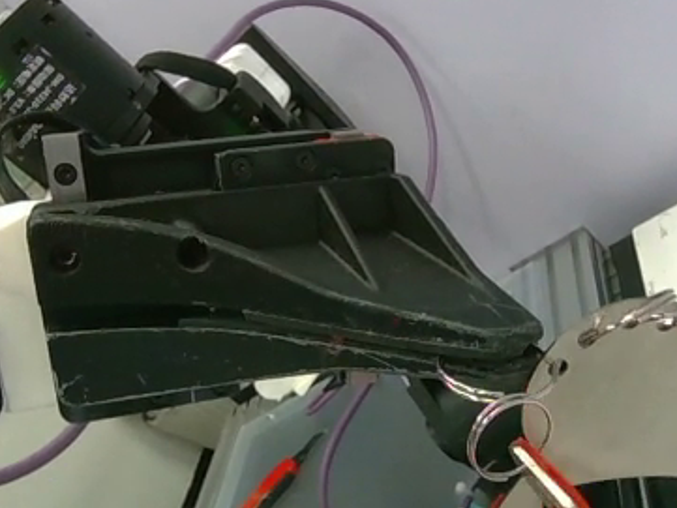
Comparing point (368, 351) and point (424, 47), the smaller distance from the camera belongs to point (368, 351).
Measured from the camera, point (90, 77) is 252 mm away.
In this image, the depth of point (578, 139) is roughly 599 mm.
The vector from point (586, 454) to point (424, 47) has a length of 466 mm.
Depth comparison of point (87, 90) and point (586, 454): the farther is point (87, 90).
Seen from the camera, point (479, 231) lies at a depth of 675 mm.
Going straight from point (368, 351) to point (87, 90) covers 156 mm.
